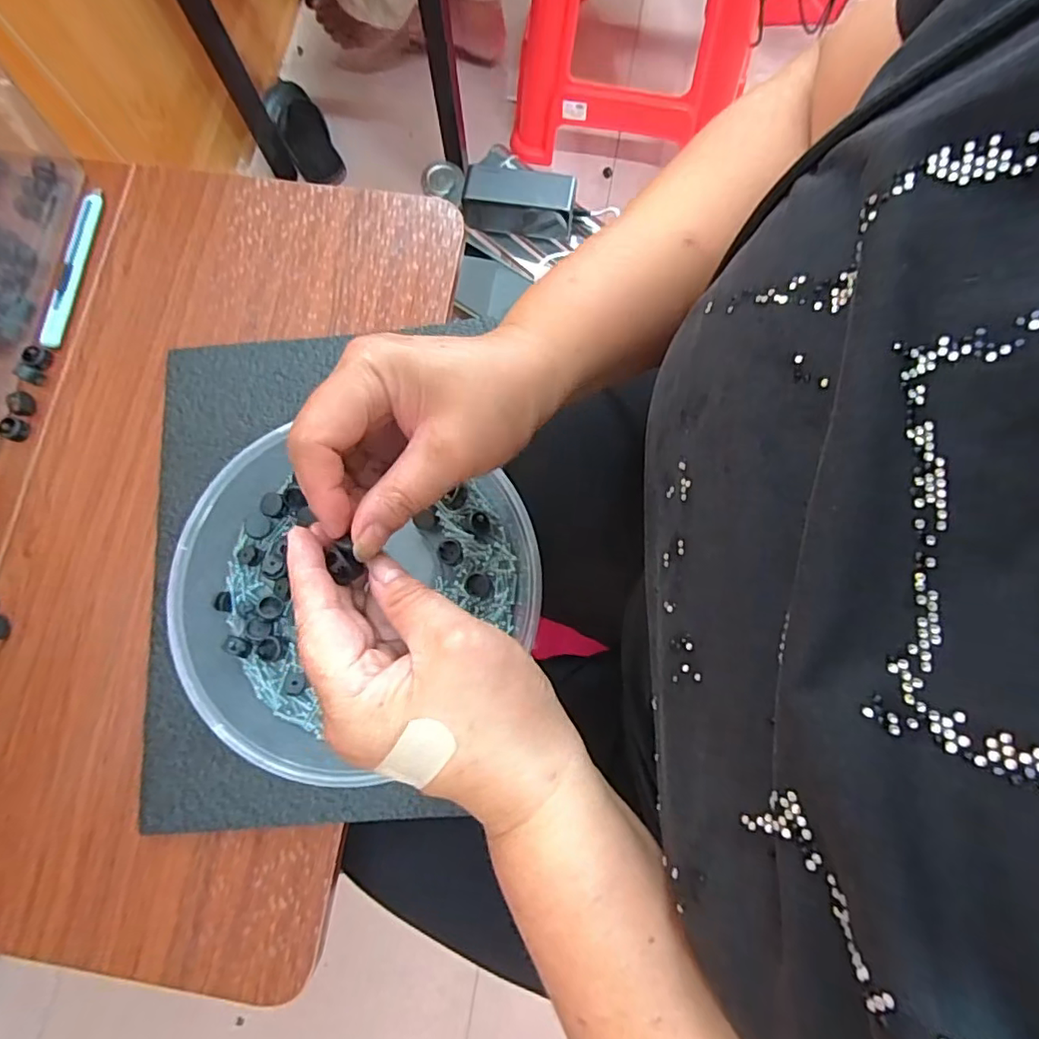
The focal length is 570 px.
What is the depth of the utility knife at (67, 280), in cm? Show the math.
Edge pixels: (97, 190), (46, 349)
Real size parallel to the image plane ≈ 13.8 cm
Size in pixels = √((97 - 46)² + (349 - 190)²) = 167 px
Distance = focal length × real size / size in pixels = 570 × 13.8 / 167 = 47.1 cm
